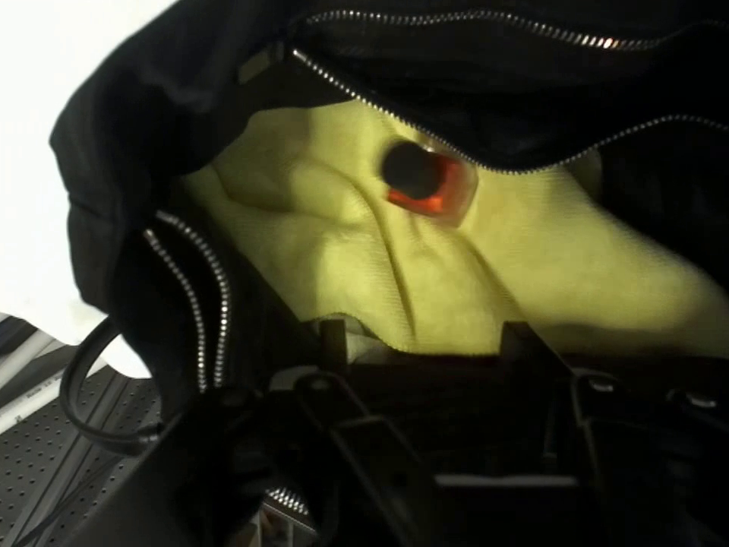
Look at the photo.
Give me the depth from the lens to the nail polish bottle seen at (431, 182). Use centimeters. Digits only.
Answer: 24.2
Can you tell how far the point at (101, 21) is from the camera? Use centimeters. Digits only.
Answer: 27.8
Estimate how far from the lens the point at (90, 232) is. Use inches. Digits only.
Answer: 5.6
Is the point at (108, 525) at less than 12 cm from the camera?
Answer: Yes
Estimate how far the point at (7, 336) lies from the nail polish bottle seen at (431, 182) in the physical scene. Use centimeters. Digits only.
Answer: 90.1
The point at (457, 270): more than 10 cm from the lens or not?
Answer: Yes
